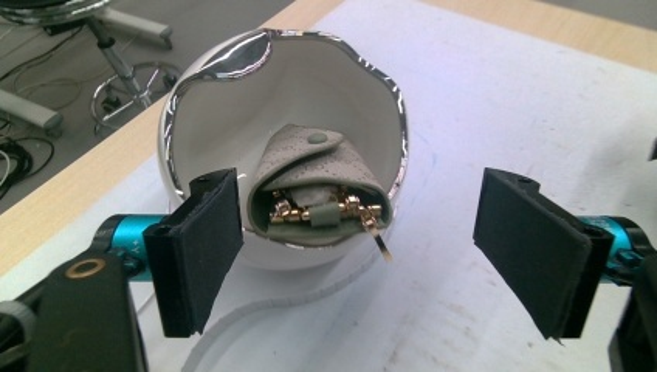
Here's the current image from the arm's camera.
**Let's figure out how wide the small grey pouch is.**
About 2.3 inches

**What's the range from the camera to the small grey pouch?**
About 5.6 inches

**I'd like to know the distance between the white bowl at (279, 78) and the small grey pouch at (315, 189).**
About 4.1 inches

**Depth to the white bowl, please.**
About 8.4 inches

